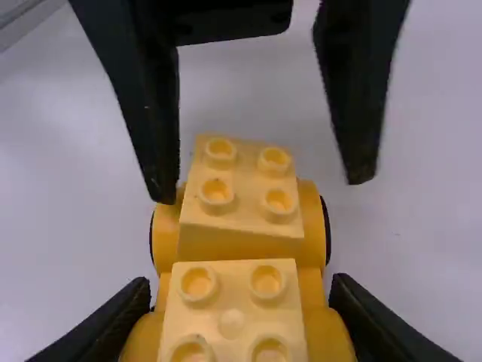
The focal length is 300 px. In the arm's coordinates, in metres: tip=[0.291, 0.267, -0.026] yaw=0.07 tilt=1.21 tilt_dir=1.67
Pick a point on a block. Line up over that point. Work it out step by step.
Block: at (233, 311)
Spot straight below the gripper: (244, 292)
Error right in the image ≈ 0.000 m
Error up in the image ≈ -0.014 m
Image right, in the arm's axes = (cos(yaw), sin(yaw)) = (cos(0.07), sin(0.07)) = (0.998, 0.070)
Image up, in the arm's axes = (-sin(yaw), cos(yaw)) = (-0.070, 0.998)
Move = error right × image right + error up × image up = 0.000 × (0.998, 0.070) + (-0.014) × (-0.070, 0.998) = (0.001, -0.014) m
Target = tip + move = (0.291, 0.267) + (0.001, -0.014) = (0.292, 0.253) m
Length of the move = √(0.001² + (-0.014)²) = 0.014 m
Lined up before moving (within 0.02 m)? 0.014 < 0.02, so yes
